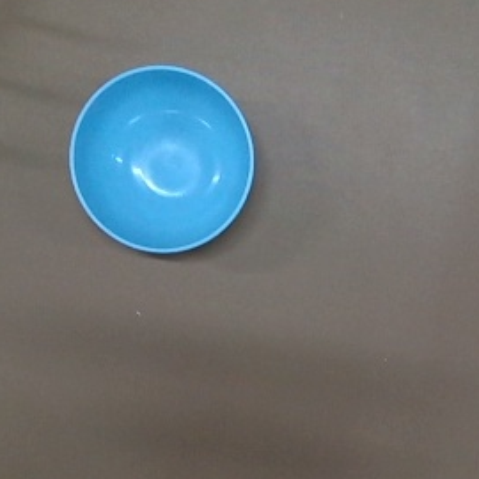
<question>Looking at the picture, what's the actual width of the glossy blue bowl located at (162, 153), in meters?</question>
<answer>0.137 meters.</answer>
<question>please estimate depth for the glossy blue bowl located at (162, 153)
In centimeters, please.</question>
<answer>53.9 centimeters.</answer>
